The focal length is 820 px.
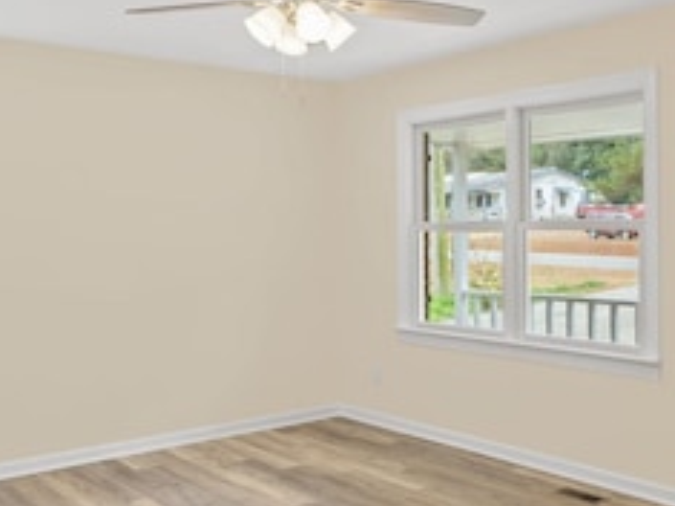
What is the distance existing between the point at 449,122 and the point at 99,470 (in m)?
2.93

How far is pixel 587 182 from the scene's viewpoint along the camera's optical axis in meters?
4.37

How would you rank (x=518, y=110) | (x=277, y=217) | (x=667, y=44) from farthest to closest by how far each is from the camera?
(x=277, y=217), (x=518, y=110), (x=667, y=44)

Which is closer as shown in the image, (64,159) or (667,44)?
(667,44)

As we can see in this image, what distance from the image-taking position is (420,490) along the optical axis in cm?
425

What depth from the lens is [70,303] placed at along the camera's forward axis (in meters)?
5.03

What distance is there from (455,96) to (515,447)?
7.06ft

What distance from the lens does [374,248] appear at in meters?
5.71

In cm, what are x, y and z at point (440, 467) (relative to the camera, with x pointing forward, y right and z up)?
(464, 61, -121)

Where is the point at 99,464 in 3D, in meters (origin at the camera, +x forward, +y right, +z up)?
(5.03, -1.34, -1.22)

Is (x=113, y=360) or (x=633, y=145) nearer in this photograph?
(x=633, y=145)

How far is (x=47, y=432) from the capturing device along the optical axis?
4.99 m

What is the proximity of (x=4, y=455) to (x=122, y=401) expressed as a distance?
673 millimetres

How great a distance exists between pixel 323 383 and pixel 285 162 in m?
1.61

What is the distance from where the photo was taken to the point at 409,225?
18.0 ft

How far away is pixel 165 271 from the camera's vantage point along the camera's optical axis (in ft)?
17.5

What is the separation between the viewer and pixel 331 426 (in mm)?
5688

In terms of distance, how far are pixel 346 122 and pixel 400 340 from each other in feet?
5.40

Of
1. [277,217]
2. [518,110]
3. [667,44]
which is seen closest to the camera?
[667,44]

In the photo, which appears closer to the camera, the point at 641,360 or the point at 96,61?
the point at 641,360

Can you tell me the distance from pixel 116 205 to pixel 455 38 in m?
2.26

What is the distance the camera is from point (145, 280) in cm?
526

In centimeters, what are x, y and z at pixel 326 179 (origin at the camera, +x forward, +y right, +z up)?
(599, -5, 54)
